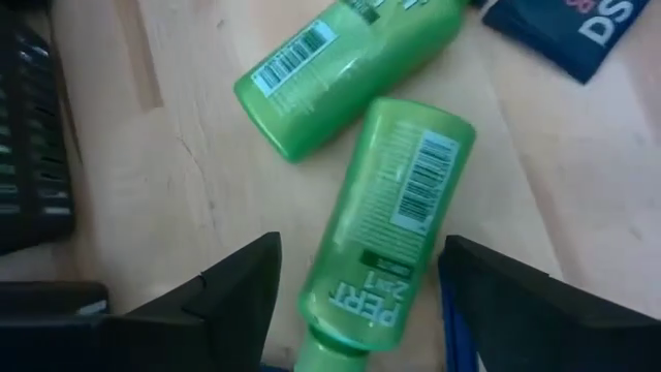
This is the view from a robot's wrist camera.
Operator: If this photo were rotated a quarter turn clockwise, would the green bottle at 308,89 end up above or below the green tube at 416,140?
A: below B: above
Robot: B
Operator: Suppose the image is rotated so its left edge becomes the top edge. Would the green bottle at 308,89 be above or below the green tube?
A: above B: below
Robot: A
